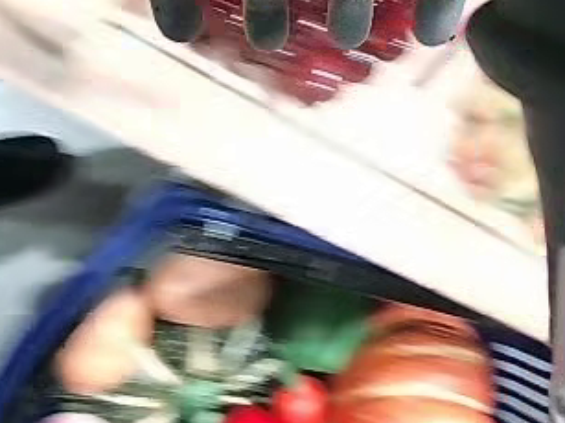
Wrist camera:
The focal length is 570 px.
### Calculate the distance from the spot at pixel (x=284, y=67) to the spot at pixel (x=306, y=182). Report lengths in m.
It comes to 0.056m.

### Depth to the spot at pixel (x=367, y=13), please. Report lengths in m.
Around 0.167m.

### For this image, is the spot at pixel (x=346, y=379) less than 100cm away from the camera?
yes

